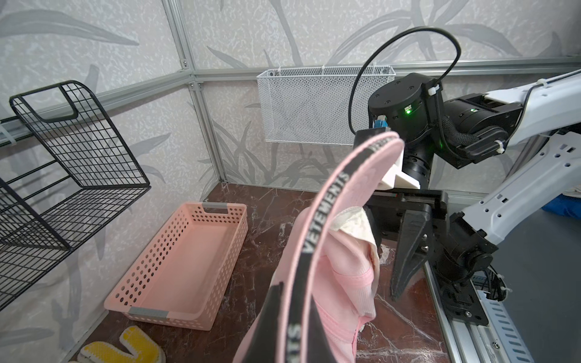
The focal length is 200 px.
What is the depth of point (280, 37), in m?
0.590
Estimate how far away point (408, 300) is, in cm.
44.3
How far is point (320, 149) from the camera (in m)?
0.743
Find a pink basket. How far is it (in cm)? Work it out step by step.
Position in the image: (170, 290)
Opposite edges: (155, 323), (199, 202)
Apparent size = √((199 − 155)² + (323 − 202)²) = 129 px
Real size ≈ 30.8 cm
Depth = focal length × real size ÷ apparent size = 200 × 30.8 ÷ 129 = 47.8 cm
